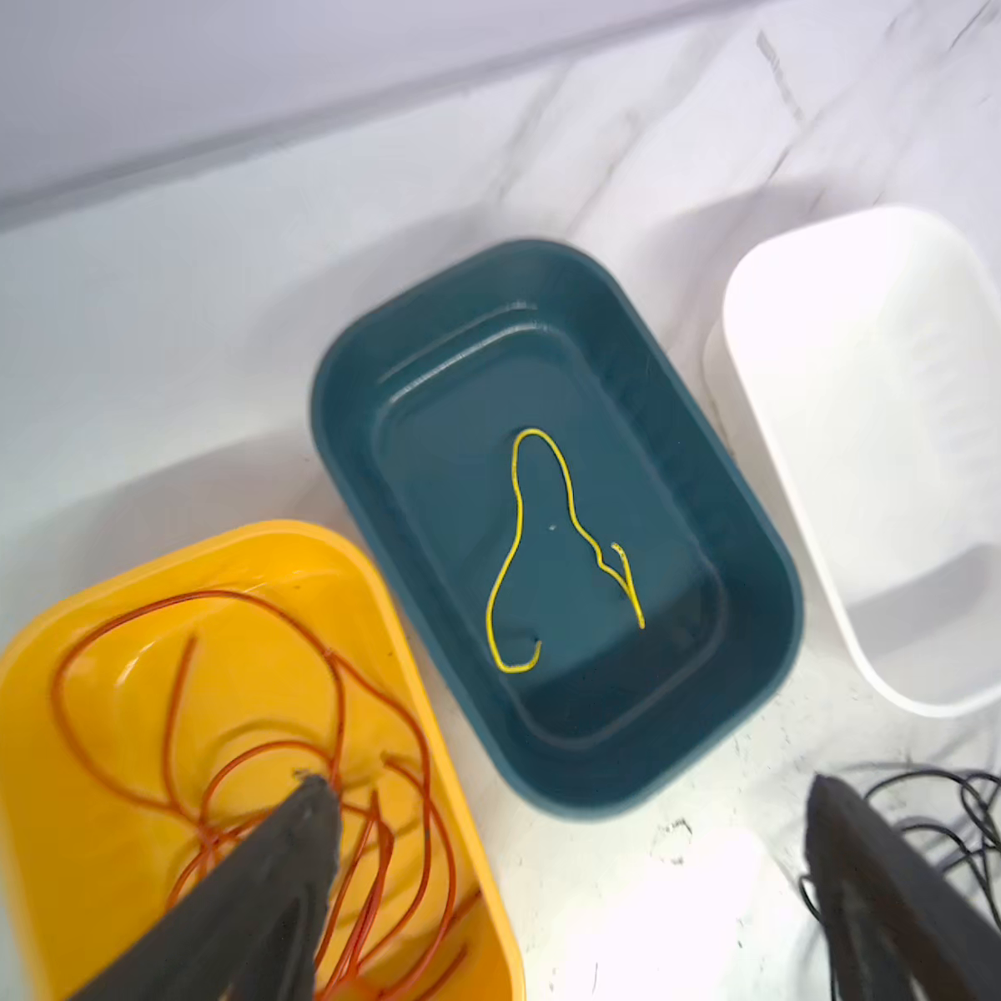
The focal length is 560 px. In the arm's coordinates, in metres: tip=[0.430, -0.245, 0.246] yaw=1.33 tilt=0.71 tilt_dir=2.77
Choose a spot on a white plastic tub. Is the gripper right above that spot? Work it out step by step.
White plastic tub: pixel (884, 408)
Going straight down, the gripper lands at: (530, 696)
Error right in the picture ≈ 0.227 m
Error up in the picture ≈ 0.162 m
Picture right, in the arm's axes = (cos(yaw), sin(yaw)) = (cos(1.33), sin(1.33)) = (0.238, 0.971)
Picture up, in the arm's axes = (-sin(yaw), cos(yaw)) = (-0.971, 0.238)
Move = error right · picture right + error up · picture up = 0.227 · (0.238, 0.971) + 0.162 · (-0.971, 0.238) = (-0.103, 0.259) m
Target = tip + move = (0.430, -0.245) + (-0.103, 0.259) = (0.327, 0.014) m
Length of the move = √((-0.103)² + 0.259²) = 0.279 m
Lined up (within 0.02 m)? 0.279 ≥ 0.02, so no
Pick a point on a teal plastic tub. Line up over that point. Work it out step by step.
Teal plastic tub: pixel (511, 345)
Going straight down, the gripper lands at: (530, 696)
Error right in the picture ≈ -0.014 m
Error up in the picture ≈ 0.185 m
Picture right, in the arm's axes = (cos(yaw), sin(yaw)) = (cos(1.33), sin(1.33)) = (0.238, 0.971)
Picture up, in the arm's axes = (-sin(yaw), cos(yaw)) = (-0.971, 0.238)
Move = error right · picture right + error up · picture up = -0.014 · (0.238, 0.971) + 0.185 · (-0.971, 0.238) = (-0.183, 0.030) m
Target = tip + move = (0.430, -0.245) + (-0.183, 0.030) = (0.247, -0.215) m
Length of the move = √((-0.183)² + 0.030²) = 0.185 m
Lined up already (within 0.02 m)? 0.185 ≥ 0.02, so no
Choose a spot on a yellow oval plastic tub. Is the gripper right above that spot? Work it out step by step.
Yellow oval plastic tub: pixel (94, 857)
Going straight down, the gripper lands at: (530, 696)
Error right in the picture ≈ -0.189 m
Error up in the picture ≈ -0.057 m
Picture right, in the arm's axes = (cos(yaw), sin(yaw)) = (cos(1.33), sin(1.33)) = (0.238, 0.971)
Picture up, in the arm's axes = (-sin(yaw), cos(yaw)) = (-0.971, 0.238)
Move = error right · picture right + error up · picture up = -0.189 · (0.238, 0.971) + (-0.057) · (-0.971, 0.238) = (0.010, -0.197) m
Target = tip + move = (0.430, -0.245) + (0.010, -0.197) = (0.440, -0.442) m
Length of the move = √(0.010² + (-0.197)²) = 0.197 m
Lined up (within 0.02 m)? 0.197 ≥ 0.02, so no
